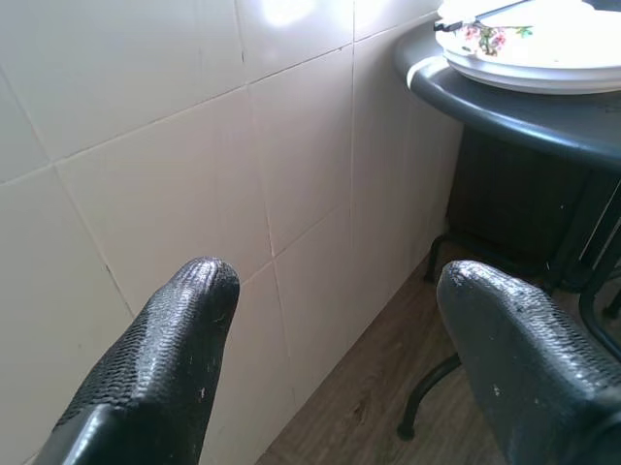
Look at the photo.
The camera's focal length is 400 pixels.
**Question:** What's the camera's distance to the tiled wall at pixel <176, 155>? (in centimetres) No need to be exact. Just the number.
**Answer:** 38

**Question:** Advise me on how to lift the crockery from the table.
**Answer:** Keep it level and support it from both sides so that nothing on top slides off.

**Question:** So how far away from us is the surface at <166, 216> in this picture? (in centimetres) No need to be exact. Just the number.
**Answer:** 39

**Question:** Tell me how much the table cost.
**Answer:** Can't tell from the photo.

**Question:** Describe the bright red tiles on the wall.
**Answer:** The wall tiles are not red; they are a pale off-white.

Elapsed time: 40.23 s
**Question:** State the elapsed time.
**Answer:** The elapsed time is 40.23 s.

**Question:** Quick one: the surface at <156, 192> or the surface at <124, 102>, which is farther out from the camera?
**Answer:** surface at <156, 192>

